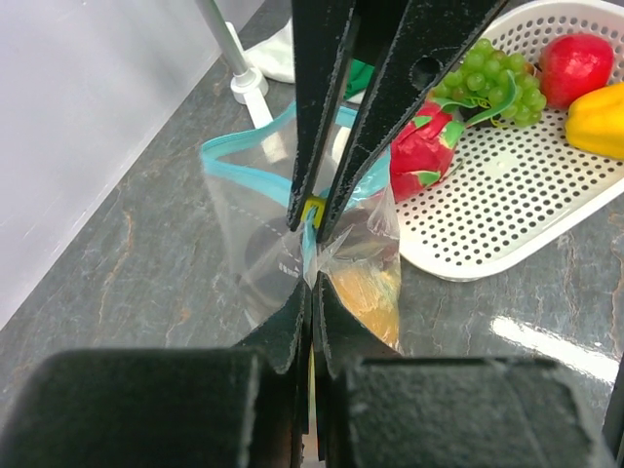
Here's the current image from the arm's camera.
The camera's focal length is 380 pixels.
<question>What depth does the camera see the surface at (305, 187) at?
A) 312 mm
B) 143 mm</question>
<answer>B)</answer>
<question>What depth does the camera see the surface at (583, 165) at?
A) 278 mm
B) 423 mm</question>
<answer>B)</answer>
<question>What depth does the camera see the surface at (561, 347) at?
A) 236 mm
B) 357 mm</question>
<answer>B)</answer>
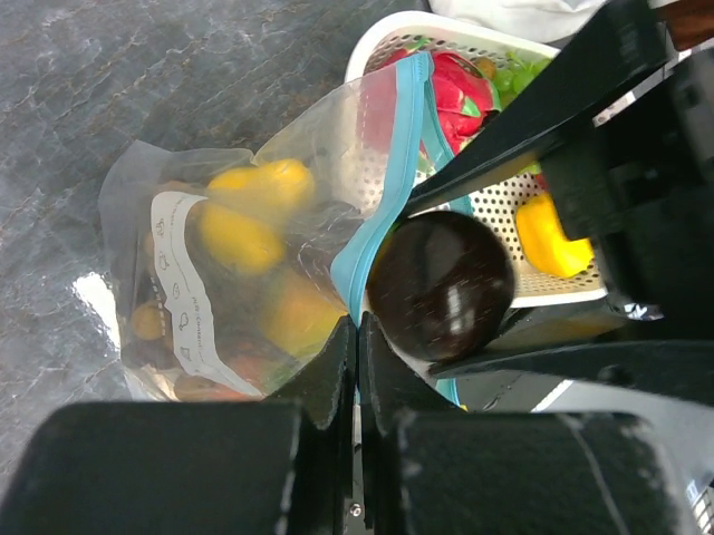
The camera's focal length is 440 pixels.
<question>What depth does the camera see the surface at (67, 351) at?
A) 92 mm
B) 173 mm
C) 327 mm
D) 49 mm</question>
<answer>C)</answer>
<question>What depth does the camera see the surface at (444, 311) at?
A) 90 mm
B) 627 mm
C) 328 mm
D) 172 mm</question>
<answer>D)</answer>
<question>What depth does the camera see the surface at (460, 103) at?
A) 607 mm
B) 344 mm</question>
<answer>B)</answer>
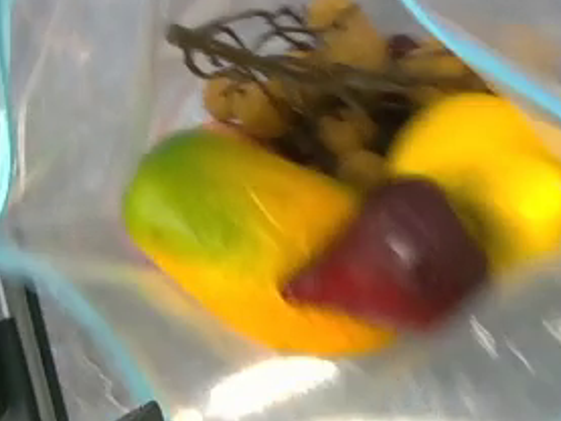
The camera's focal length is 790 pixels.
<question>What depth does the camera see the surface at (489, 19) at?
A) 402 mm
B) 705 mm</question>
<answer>A)</answer>
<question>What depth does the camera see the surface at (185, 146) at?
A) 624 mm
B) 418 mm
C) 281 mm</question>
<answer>C)</answer>
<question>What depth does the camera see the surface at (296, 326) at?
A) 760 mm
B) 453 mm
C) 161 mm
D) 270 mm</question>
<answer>D)</answer>
